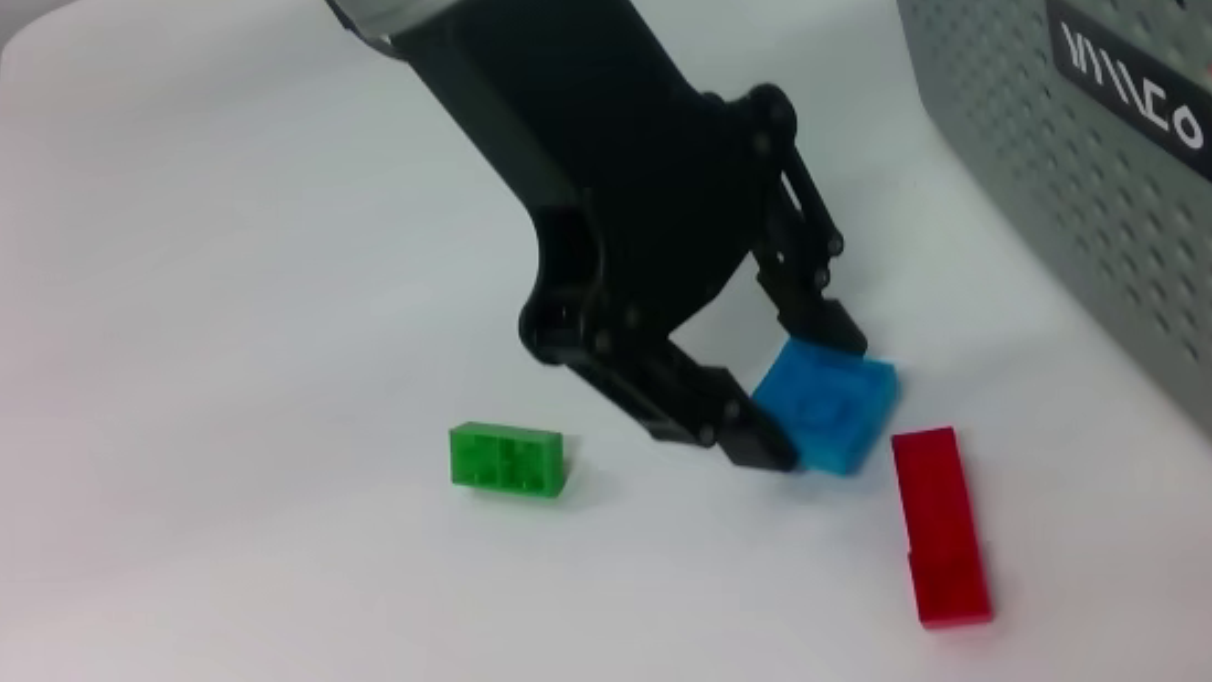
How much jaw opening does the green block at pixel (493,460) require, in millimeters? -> About 17 mm
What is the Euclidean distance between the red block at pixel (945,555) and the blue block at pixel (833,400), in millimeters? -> About 54 mm
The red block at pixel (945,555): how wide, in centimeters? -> About 1.5 cm
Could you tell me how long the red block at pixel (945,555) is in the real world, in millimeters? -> About 48 mm
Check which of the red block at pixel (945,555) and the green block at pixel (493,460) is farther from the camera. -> The green block
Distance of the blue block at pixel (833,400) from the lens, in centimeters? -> About 35.2 cm
